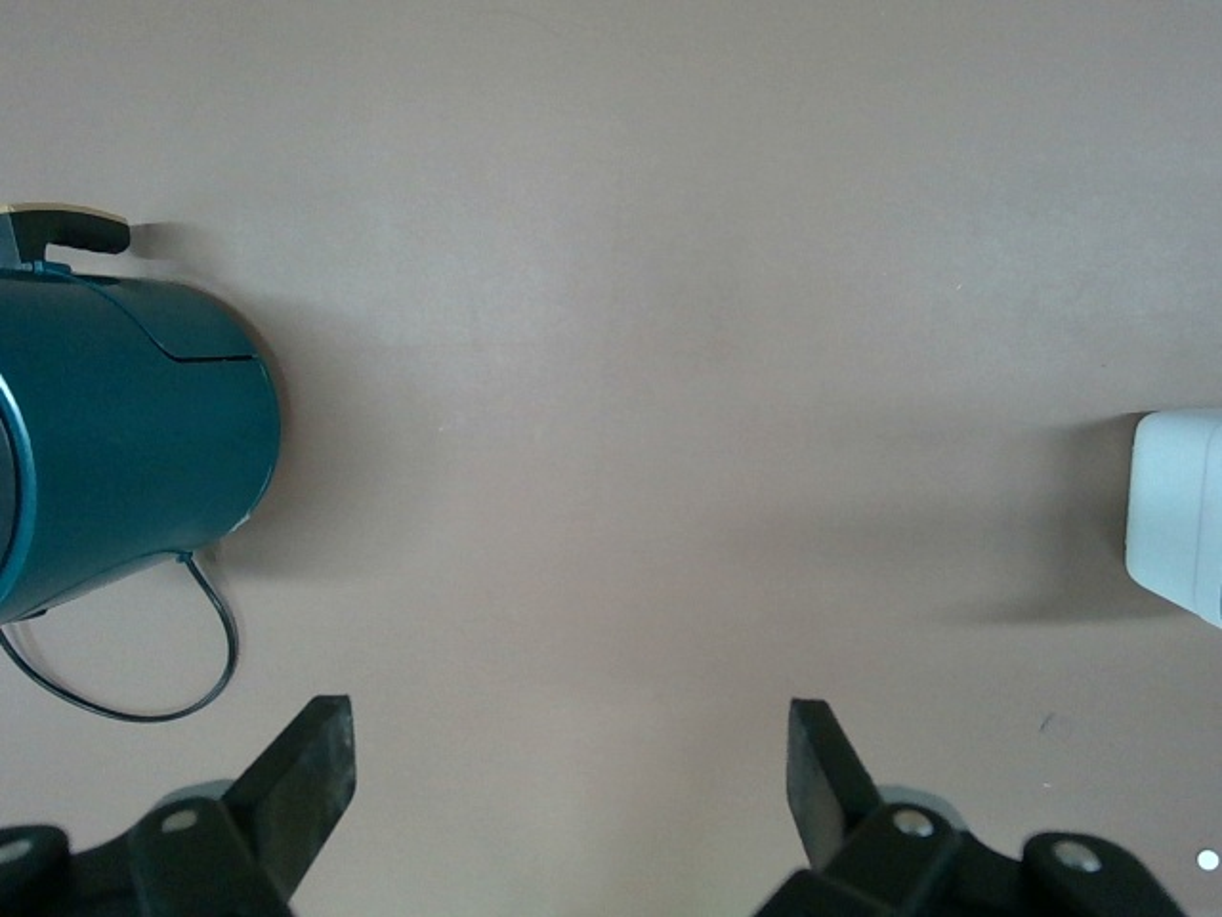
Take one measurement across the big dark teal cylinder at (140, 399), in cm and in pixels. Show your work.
Real size ≈ 21.7 cm
Edge pixels: (140, 281), (140, 568)
Apparent size = 568 - 281 = 287 px
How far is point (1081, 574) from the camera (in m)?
0.602
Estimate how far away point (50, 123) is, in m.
0.612
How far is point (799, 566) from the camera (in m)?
0.618
